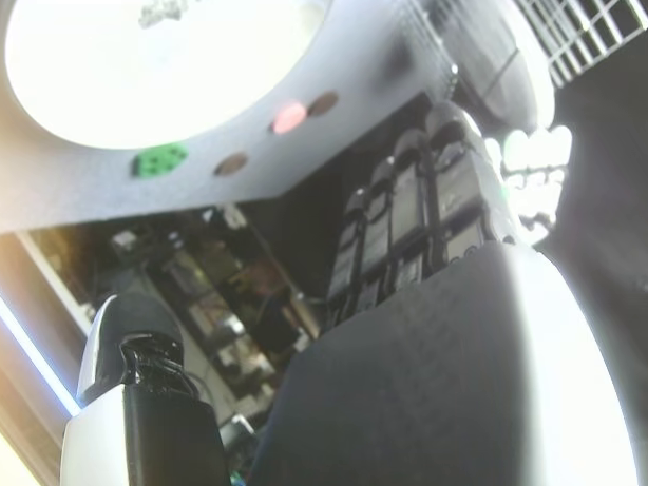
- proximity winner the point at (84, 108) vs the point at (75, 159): the point at (84, 108)
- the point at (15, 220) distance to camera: 30.1 cm
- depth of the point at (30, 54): 14.2 cm
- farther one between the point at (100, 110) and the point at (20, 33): the point at (100, 110)
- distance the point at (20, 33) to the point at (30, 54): 1.6 cm
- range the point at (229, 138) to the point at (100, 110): 21.4 cm
